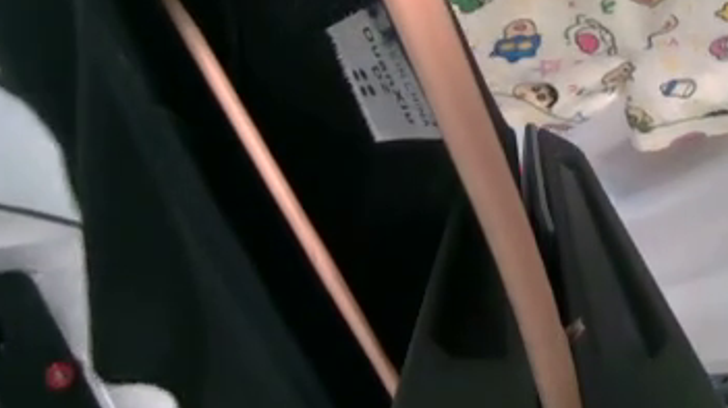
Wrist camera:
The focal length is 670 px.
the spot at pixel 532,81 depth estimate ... 60.5 cm.
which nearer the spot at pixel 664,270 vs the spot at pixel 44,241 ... The spot at pixel 44,241.
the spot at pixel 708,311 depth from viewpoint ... 113.1 cm.
